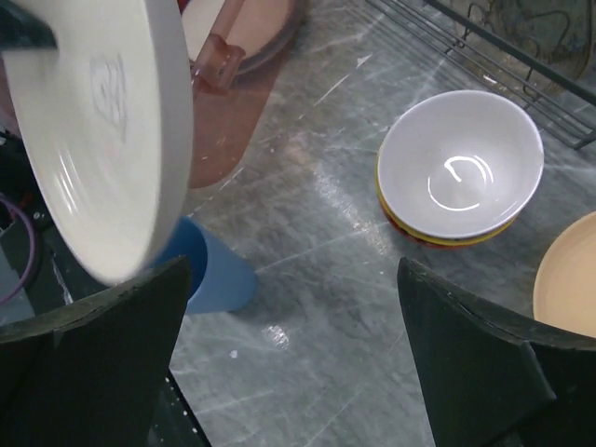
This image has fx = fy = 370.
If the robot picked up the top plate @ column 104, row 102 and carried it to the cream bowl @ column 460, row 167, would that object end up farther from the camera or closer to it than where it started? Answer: Farther
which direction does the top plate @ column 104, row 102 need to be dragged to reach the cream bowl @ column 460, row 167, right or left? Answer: Right
